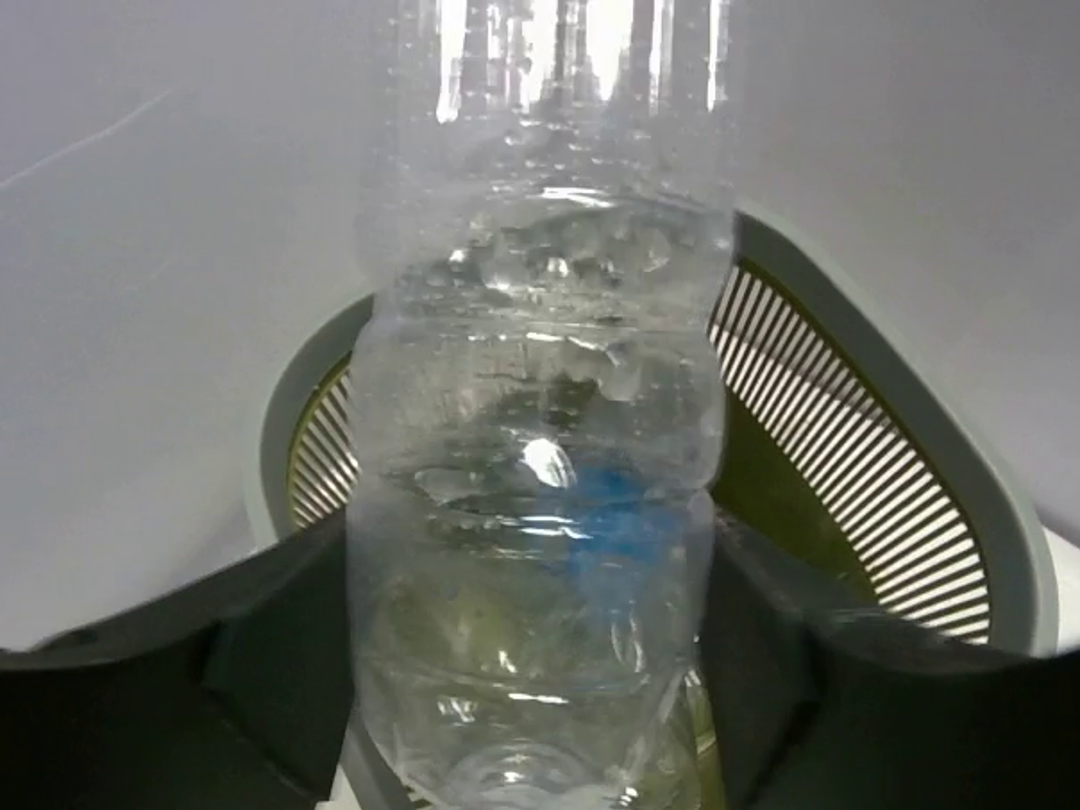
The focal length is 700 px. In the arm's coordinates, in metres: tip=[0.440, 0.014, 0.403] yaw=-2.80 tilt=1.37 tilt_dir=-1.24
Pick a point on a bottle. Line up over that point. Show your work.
Bottle: pixel (585, 608)
Spot straight below the gripper: (533, 514)
Error right in the image ≈ 0.009 m
Error up in the image ≈ -0.025 m
Image right, in the arm's axes = (cos(yaw), sin(yaw)) = (cos(-2.80), sin(-2.80)) = (-0.942, -0.335)
Image up, in the arm's axes = (-sin(yaw), cos(yaw)) = (0.335, -0.942)
Move = error right × image right + error up × image up = 0.009 × (-0.942, -0.335) + (-0.025) × (0.335, -0.942) = (-0.017, 0.021) m
New position = tip + move = (0.440, 0.014) + (-0.017, 0.021) = (0.423, 0.035) m
Distance to move = √((-0.017)² + 0.021²) = 0.027 m
Lined up before moving (within 0.02 m)? 0.027 ≥ 0.02, so no
